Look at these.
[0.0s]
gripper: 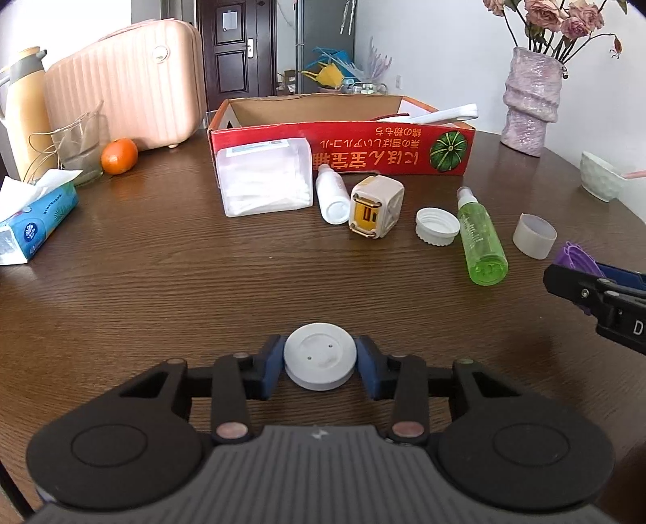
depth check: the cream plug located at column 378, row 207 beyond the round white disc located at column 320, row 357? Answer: yes
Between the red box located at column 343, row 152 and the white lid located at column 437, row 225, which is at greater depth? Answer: the red box
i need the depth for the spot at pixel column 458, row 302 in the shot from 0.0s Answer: approx. 0.198 m
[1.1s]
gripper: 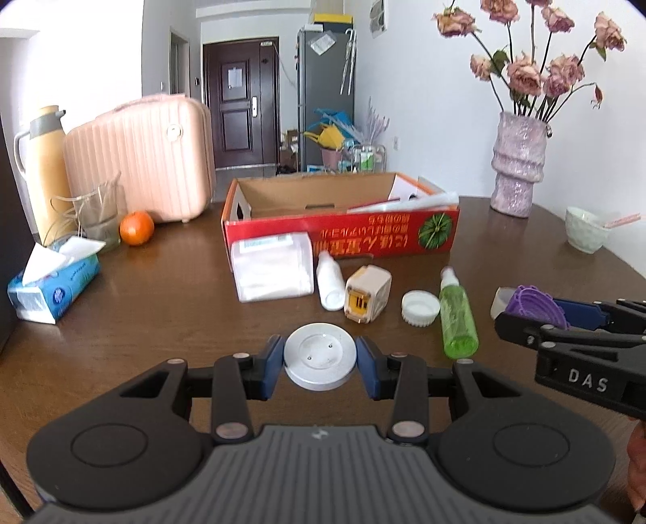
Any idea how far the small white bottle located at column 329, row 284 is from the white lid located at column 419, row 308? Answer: approx. 0.096 m
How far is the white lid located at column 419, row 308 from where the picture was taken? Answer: approx. 0.291 m
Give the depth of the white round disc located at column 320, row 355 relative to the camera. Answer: approx. 0.144 m
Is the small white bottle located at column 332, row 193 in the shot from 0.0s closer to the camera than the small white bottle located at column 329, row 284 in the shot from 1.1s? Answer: yes
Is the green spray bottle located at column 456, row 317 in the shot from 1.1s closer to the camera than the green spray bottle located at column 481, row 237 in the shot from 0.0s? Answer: no
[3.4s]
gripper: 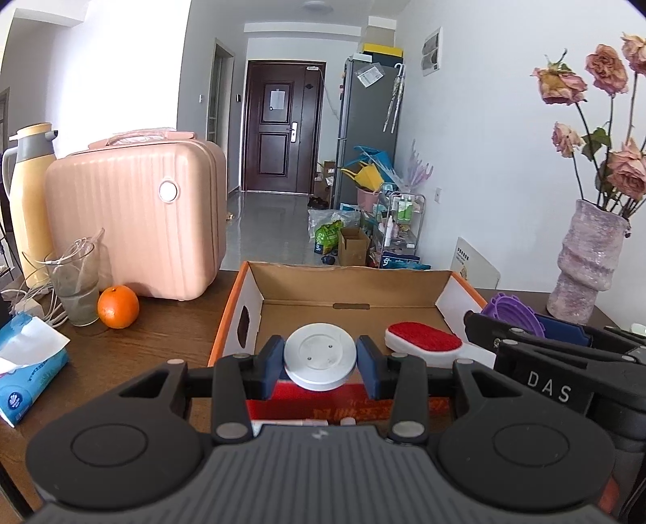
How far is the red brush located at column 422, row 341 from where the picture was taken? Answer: approx. 0.310 m
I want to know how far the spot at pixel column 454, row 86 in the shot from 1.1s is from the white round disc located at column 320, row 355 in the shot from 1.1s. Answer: approx. 1.393 m
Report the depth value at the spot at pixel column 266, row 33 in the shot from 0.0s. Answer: approx. 3.320 m
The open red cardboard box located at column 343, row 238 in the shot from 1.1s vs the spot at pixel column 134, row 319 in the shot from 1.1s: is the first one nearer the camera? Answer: no
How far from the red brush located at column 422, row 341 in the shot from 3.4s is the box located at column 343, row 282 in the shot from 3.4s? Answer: approx. 0.167 m
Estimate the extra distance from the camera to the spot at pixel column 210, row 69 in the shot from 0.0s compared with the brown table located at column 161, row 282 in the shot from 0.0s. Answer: approx. 3.345 m
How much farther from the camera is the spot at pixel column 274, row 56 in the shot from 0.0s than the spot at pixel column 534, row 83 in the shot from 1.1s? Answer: 3.251 m
